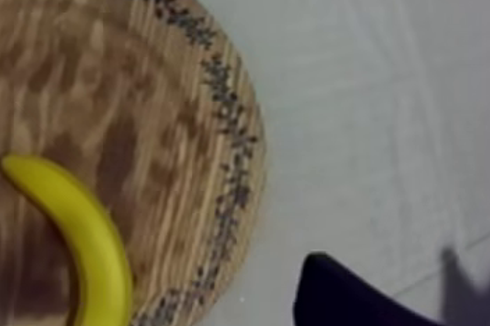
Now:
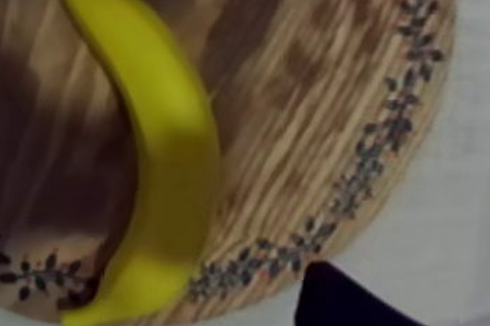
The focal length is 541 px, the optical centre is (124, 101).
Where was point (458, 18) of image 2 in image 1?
[262, 110]
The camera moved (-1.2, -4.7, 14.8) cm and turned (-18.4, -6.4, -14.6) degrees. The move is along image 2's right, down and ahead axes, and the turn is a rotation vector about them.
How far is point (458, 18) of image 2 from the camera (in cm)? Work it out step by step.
Same point in image 1: (262, 110)
Lens distortion: too large to triangulate
Depth by eye ≈ 25.0 cm
